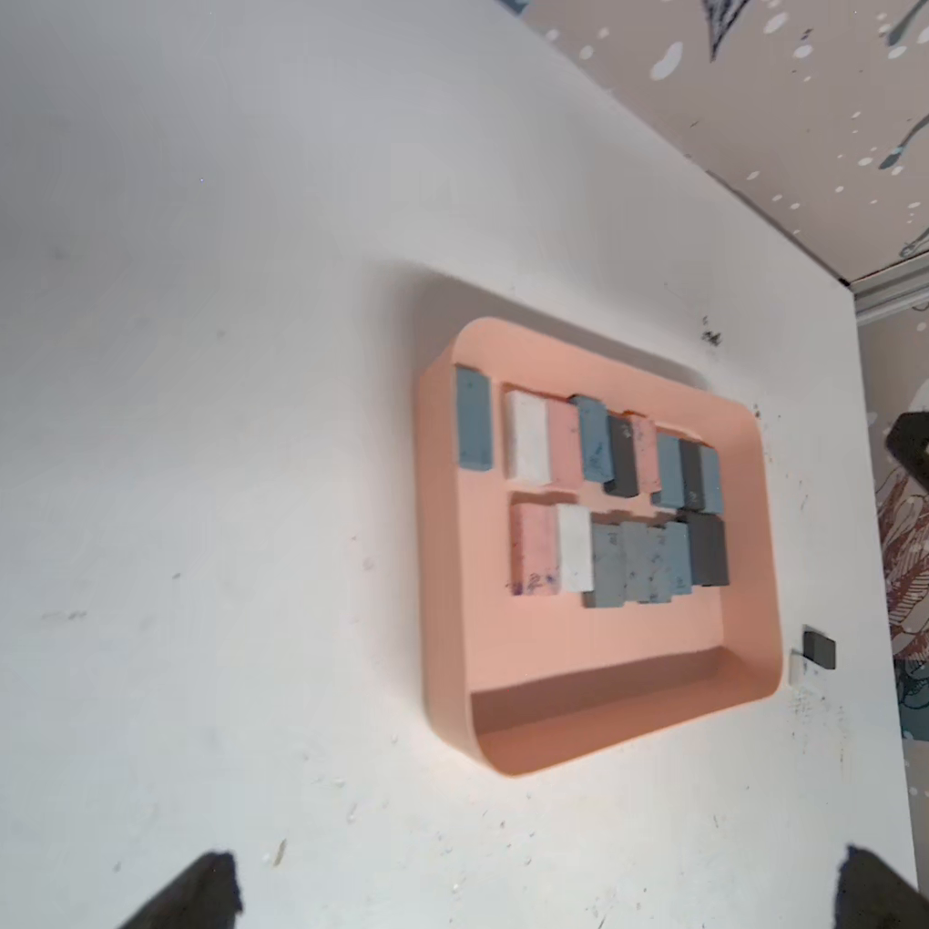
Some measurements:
Operator: If the jaws kept going straight ahead, would they pass within 1 cm of the speckled blue eraser near (473, 386)?
Robot: no
Operator: Tell me whether the salmon-pink plastic storage box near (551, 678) is left or right of the end effector.
Robot: It's right for the salmon-pink plastic storage box.
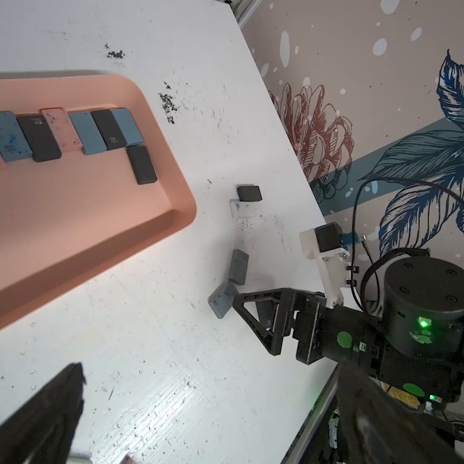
Operator: Tell me whether the blue-stained grey eraser near (134, 139) is left or right of the end effector.
Robot: It's left for the blue-stained grey eraser near (134, 139).
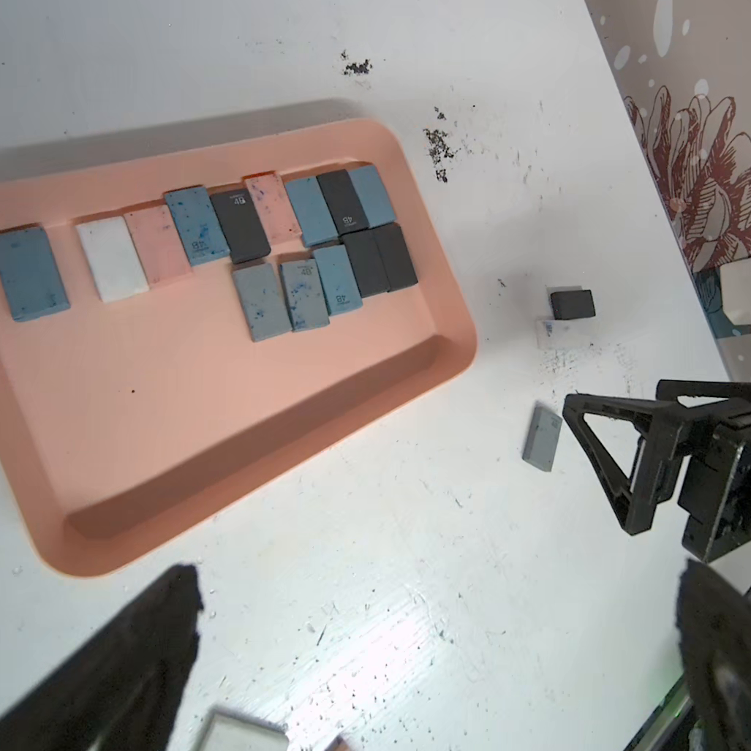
Operator: Tell me whether the grey-blue eraser near (21, 251) is left or right of the end effector.
Robot: It's left for the grey-blue eraser near (21, 251).
